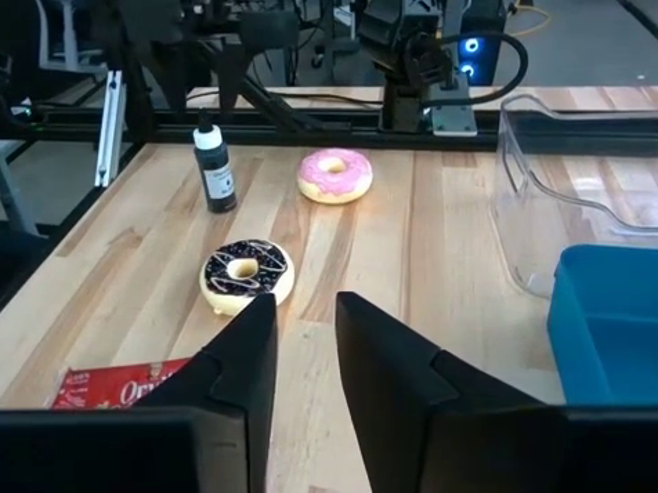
(1) To nest the frosted donut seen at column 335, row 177 onto the small dark bottle seen at column 212, row 152, which horizontal direction must the frosted donut move as the camera sees it: right or left?
Solution: Left.
(2) To tow the small dark bottle seen at column 212, row 152 over to the frosted donut, which way should the robot drag it, left or right?
Solution: Right.
